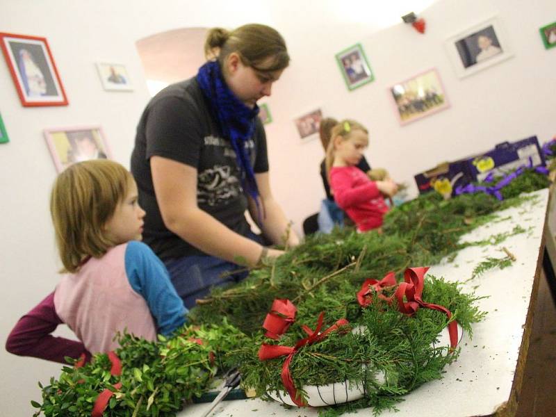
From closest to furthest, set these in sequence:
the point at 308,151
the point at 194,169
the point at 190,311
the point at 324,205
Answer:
the point at 190,311 → the point at 194,169 → the point at 324,205 → the point at 308,151

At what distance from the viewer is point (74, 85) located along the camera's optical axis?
8.86 feet

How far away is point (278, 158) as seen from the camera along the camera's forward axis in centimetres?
595

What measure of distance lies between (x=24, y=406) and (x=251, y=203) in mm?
1231

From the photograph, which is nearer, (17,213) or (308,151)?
(17,213)

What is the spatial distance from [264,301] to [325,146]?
2.65 metres

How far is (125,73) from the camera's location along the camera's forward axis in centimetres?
306

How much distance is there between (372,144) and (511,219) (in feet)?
12.8

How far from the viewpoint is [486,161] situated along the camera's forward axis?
2223mm

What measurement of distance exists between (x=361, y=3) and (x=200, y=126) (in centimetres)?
418

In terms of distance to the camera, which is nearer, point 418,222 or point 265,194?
point 418,222

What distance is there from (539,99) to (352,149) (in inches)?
99.9

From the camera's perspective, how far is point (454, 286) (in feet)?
2.45

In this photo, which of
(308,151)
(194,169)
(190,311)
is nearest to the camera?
(190,311)

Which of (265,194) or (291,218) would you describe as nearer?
(265,194)

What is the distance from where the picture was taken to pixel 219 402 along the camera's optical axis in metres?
0.79

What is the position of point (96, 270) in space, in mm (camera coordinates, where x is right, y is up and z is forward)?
(-460, -156, 1240)

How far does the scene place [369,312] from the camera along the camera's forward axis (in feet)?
2.17

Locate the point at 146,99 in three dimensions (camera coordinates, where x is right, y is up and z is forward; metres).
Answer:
(-0.85, 0.70, 3.16)

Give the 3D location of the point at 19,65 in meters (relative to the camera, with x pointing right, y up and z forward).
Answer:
(-1.27, 0.70, 2.41)

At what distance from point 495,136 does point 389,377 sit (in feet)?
15.5

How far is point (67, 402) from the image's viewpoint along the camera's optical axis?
2.50 ft

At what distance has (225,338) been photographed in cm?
90
